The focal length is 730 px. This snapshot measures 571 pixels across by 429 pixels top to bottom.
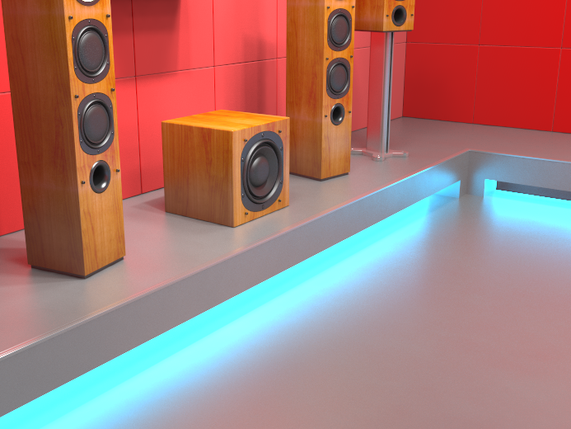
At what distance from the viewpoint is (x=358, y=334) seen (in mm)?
2411

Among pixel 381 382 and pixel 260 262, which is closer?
pixel 381 382

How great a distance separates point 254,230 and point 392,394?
2.79ft

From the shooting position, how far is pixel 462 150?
3.99m

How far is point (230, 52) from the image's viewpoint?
135 inches

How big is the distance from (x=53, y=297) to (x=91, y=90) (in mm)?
605

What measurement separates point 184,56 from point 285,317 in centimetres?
131

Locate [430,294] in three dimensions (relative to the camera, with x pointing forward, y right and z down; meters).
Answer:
(2.73, 0.54, 0.30)

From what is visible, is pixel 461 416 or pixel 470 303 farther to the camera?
pixel 470 303

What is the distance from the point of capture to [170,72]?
3136mm

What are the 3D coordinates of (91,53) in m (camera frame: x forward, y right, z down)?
(2.06, -0.56, -0.46)

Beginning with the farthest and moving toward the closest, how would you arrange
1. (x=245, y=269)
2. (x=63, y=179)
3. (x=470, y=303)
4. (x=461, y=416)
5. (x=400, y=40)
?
(x=400, y=40) → (x=470, y=303) → (x=245, y=269) → (x=63, y=179) → (x=461, y=416)

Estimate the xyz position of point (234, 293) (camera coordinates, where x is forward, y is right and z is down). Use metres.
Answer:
(2.44, -0.17, 0.26)

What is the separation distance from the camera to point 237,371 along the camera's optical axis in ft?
7.10

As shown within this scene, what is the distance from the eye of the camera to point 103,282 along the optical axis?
7.09 feet

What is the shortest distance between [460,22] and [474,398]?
3.22 metres

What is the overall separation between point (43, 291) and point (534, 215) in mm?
2538

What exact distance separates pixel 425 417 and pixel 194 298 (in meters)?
0.78

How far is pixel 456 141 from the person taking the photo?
4.25 meters

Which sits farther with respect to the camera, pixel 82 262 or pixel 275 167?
pixel 275 167

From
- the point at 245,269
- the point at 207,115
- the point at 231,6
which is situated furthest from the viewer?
the point at 231,6

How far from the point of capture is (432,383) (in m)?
2.12

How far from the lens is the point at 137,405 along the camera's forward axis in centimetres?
198
